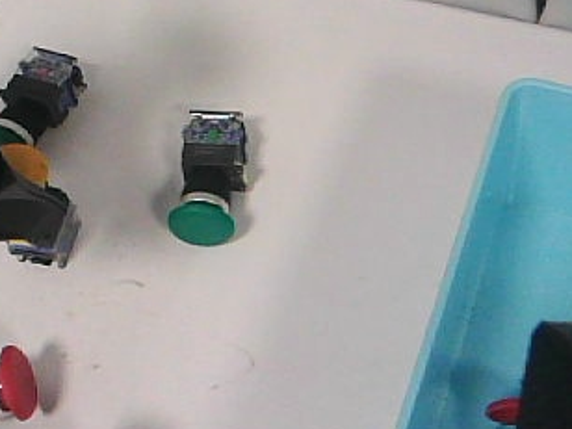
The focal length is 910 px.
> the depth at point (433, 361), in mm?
401
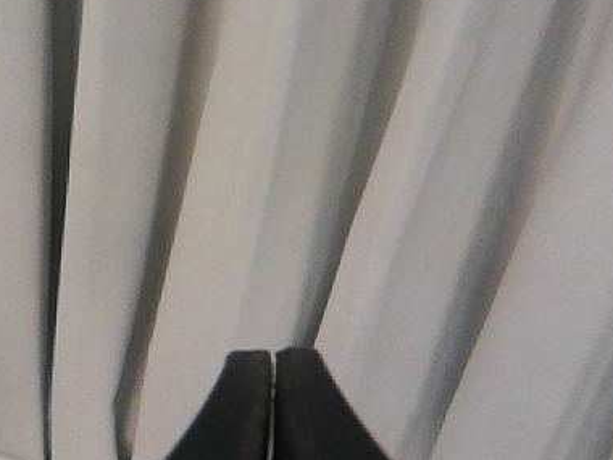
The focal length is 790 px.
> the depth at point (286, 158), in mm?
555
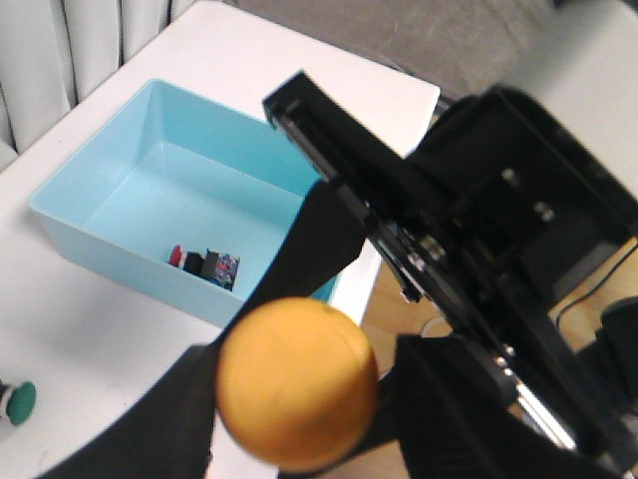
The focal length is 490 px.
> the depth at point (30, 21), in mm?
525
